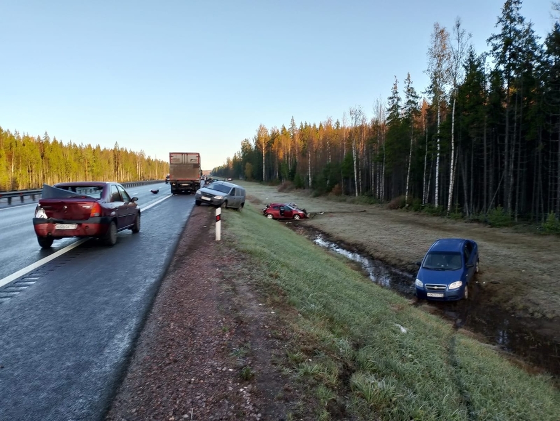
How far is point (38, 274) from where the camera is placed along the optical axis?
6688 mm

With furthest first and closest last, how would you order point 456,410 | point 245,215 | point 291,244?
point 245,215, point 291,244, point 456,410

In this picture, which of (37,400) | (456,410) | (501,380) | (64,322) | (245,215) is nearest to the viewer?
(37,400)

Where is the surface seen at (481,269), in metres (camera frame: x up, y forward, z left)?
(-2.60, 15.60, -8.82)

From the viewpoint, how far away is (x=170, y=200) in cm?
2716

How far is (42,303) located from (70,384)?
2.51 m

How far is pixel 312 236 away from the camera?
2597 centimetres

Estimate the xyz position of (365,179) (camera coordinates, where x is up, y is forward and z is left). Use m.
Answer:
(5.05, 58.00, -13.96)

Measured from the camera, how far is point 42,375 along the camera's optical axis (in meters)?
3.46

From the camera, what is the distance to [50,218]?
859cm

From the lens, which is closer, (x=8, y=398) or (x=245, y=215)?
(x=8, y=398)

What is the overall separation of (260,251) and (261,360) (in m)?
5.96

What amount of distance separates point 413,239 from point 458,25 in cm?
1925

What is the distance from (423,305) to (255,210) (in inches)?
895

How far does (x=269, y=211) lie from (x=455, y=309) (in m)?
22.4

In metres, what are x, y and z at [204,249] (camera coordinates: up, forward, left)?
(-1.00, 9.10, 1.94)

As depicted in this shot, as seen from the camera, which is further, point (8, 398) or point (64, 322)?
point (64, 322)

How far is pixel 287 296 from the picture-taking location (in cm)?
636

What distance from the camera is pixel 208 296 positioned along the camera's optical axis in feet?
18.1

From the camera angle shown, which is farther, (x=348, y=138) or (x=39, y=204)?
(x=348, y=138)

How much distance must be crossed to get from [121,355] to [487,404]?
4366 mm

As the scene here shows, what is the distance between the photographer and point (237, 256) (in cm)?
863

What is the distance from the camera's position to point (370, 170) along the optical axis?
56.8 meters
